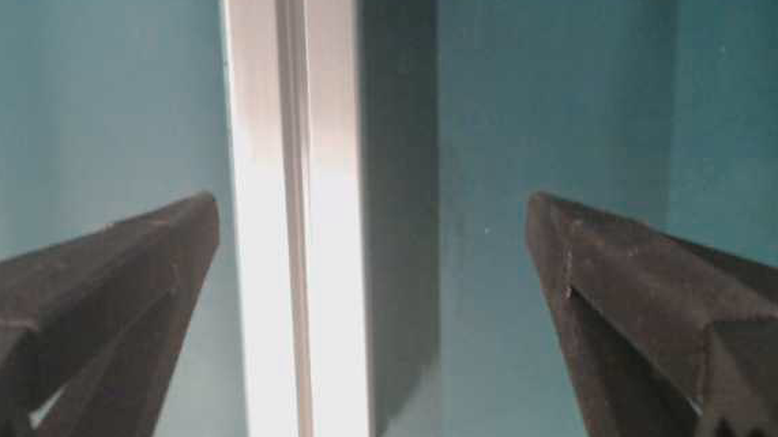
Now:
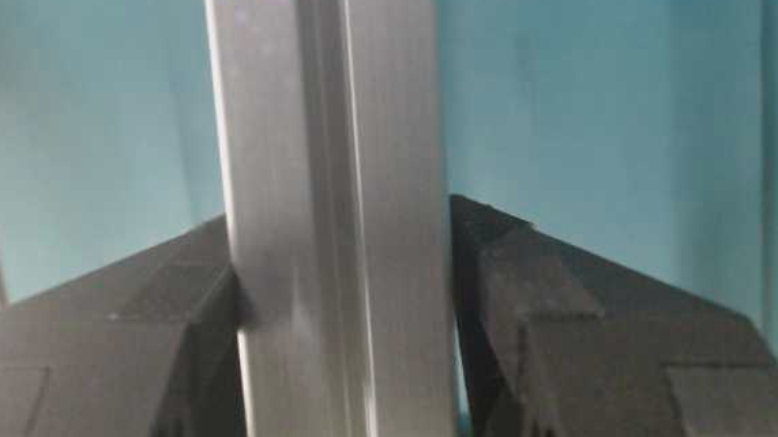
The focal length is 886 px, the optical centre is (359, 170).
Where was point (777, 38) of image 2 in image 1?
out of view
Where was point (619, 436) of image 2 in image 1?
on the gripper
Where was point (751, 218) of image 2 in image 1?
out of view
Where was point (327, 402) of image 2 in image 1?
out of view
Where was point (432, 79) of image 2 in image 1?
moved
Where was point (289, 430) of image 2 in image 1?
out of view
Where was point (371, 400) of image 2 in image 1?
out of view
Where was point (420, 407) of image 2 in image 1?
out of view
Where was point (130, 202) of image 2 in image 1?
out of view
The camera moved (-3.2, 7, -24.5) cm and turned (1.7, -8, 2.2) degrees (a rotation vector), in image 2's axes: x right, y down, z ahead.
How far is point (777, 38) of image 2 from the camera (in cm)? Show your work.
In image 1: out of view, so can't triangulate
Estimated depth ~ 46.2 cm
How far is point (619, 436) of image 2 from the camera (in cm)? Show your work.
In image 1: it moves with the camera, so can't triangulate
Estimated depth ~ 6.9 cm
